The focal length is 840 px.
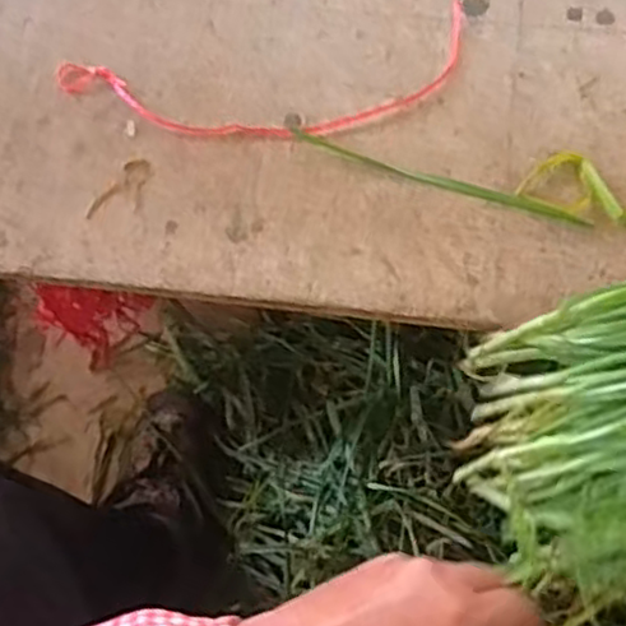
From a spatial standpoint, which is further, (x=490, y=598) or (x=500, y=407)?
(x=500, y=407)

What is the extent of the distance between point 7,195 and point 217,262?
0.457 feet

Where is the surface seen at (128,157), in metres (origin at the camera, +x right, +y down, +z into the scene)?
(-0.111, -0.094, 0.515)

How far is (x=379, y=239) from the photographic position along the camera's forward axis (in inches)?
18.58

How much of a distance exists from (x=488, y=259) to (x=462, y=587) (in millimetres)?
199

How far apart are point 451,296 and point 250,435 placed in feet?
1.244

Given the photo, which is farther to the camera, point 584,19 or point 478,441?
point 584,19

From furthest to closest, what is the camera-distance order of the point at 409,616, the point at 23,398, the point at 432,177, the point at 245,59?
1. the point at 23,398
2. the point at 245,59
3. the point at 432,177
4. the point at 409,616

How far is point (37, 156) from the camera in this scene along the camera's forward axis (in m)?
0.523

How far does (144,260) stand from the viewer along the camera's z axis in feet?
1.586

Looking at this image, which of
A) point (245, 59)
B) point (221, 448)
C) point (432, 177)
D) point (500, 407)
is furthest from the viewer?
point (221, 448)

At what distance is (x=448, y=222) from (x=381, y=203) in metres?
0.040

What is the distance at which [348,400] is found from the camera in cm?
71.3

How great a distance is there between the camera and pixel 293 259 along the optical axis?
18.63 inches

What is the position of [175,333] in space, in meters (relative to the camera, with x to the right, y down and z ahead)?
(-0.141, 0.021, 0.874)

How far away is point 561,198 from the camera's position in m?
0.468

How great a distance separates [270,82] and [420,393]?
0.918 feet

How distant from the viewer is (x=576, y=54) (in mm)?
509

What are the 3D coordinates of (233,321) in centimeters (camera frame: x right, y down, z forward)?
(-8.1, 0.9, 87.3)

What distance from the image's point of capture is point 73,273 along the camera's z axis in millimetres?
488

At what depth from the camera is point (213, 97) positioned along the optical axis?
20.68 inches

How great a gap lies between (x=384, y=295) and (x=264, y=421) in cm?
35.3

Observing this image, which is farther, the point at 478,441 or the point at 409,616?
the point at 478,441
